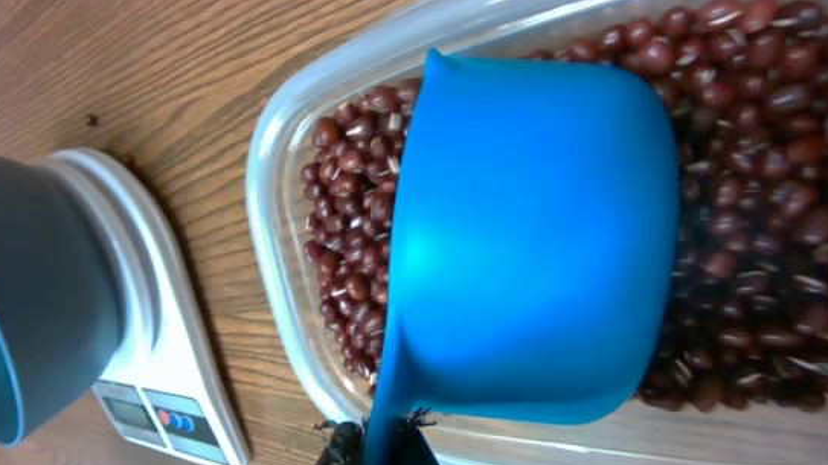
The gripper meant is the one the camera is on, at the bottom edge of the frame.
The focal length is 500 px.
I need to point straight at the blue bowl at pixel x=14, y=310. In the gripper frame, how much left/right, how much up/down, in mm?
167 mm to the left, then 35 mm down.
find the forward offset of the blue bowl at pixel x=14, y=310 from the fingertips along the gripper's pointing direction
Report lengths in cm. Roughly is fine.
12 cm.
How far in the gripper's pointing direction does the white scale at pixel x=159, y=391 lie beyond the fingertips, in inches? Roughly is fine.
8 in.
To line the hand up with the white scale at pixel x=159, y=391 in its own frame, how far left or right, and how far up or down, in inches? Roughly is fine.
6 in to the left, then 5 in down.
